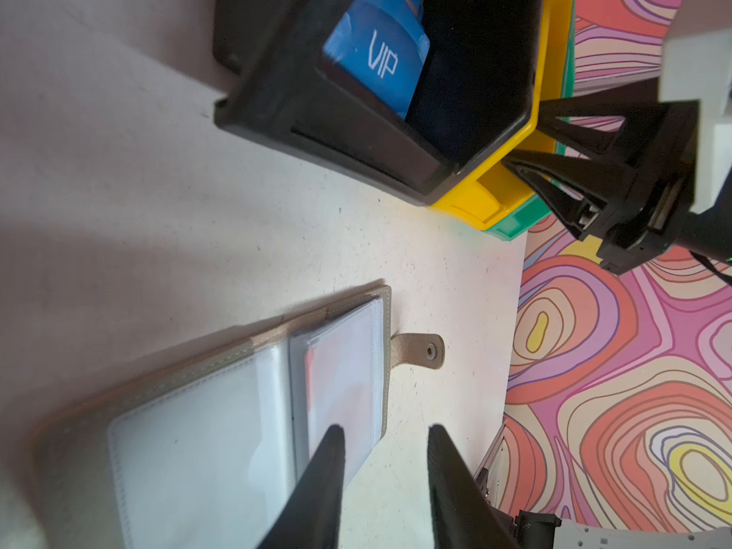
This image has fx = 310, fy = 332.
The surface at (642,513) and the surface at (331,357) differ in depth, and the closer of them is the surface at (331,357).
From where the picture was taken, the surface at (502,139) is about 14.4 cm away.
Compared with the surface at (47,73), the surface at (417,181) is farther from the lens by 7.6 cm.
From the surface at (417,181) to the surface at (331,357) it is 8.9 cm.
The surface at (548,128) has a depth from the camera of 21.2 cm.
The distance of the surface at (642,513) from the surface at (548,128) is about 78.8 cm.
